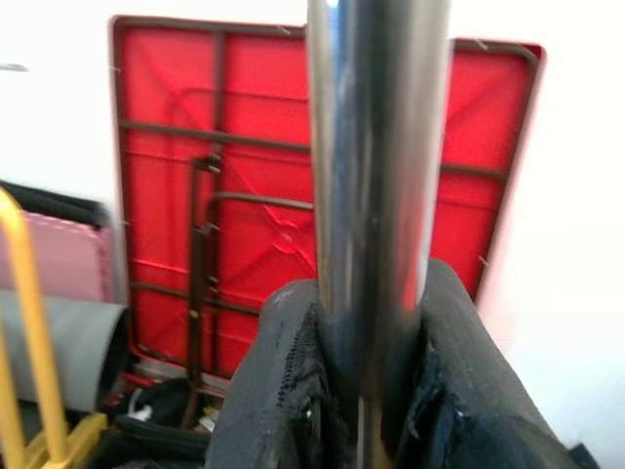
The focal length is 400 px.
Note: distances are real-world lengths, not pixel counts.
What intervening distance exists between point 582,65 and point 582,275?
0.432 meters

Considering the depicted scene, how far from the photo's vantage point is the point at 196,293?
95.7 cm

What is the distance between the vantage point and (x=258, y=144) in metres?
0.873

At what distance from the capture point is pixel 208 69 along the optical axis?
854 millimetres

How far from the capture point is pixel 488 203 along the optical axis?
807 millimetres

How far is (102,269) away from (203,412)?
0.510 meters

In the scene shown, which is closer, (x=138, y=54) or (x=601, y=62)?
(x=601, y=62)

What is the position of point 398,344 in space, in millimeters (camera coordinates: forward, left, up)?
(67, -14, -19)

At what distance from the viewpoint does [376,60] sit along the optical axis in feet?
0.241

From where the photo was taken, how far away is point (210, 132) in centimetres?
88.9

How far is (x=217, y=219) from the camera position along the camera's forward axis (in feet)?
3.096

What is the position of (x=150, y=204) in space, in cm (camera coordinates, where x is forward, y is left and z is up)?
(99.5, 41.0, 6.5)

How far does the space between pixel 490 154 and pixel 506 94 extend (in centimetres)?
11.3

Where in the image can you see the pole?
(371, 175)

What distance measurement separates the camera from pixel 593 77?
743 millimetres

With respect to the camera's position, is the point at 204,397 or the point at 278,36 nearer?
the point at 278,36

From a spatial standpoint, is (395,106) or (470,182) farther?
(470,182)

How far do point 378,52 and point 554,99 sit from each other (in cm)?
85.5
